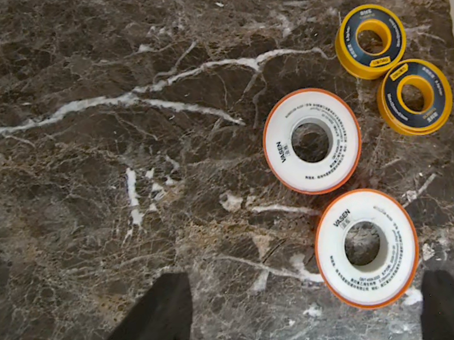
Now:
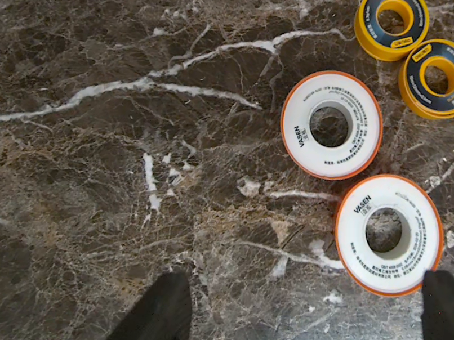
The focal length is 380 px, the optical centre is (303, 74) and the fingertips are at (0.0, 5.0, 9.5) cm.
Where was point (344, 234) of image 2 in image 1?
[323, 248]
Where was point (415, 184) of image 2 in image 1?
[393, 199]
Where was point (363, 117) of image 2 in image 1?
[342, 134]
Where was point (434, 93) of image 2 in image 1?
[410, 110]
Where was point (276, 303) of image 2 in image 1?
[257, 317]
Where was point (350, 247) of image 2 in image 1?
[330, 260]
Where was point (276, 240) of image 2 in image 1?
[258, 254]
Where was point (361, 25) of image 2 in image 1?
[342, 45]
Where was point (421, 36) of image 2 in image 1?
[398, 56]
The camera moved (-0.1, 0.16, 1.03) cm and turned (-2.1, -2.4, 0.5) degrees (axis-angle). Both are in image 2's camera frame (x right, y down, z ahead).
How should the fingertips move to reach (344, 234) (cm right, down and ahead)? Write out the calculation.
Same point in image 1: (323, 248)
Lens distortion: small
With the camera's turn undone = (323, 248) rotated by (2.1, 2.4, -0.5) degrees = (340, 232)
Shift in x = 340 - 344 = -4 px, too small to triangulate
Depth ≈ 25.1 cm
Right of the camera ≈ 2.7 cm
Down from the camera ≈ 9.9 cm
From the fingertips = (right, down, depth) - fingertips = (2.7, 9.9, 25.1) - (0.0, 5.0, 9.5) = (2.7, 4.9, 15.6) cm
Between the fingers? no
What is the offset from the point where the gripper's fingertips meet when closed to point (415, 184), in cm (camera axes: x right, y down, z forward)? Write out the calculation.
Same point in image 1: (393, 199)
Lens distortion: small
With the camera's turn undone = (393, 199) rotated by (2.1, 2.4, -0.5) degrees = (410, 184)
Shift in x = 410 - 415 = -5 px, too small to triangulate
Depth ≈ 25.9 cm
Right of the camera ≈ 7.7 cm
Down from the camera ≈ 7.0 cm
From the fingertips = (right, down, depth) - fingertips = (7.7, 7.0, 25.9) - (0.0, 5.0, 9.5) = (7.7, 2.0, 16.4) cm
Between the fingers? no
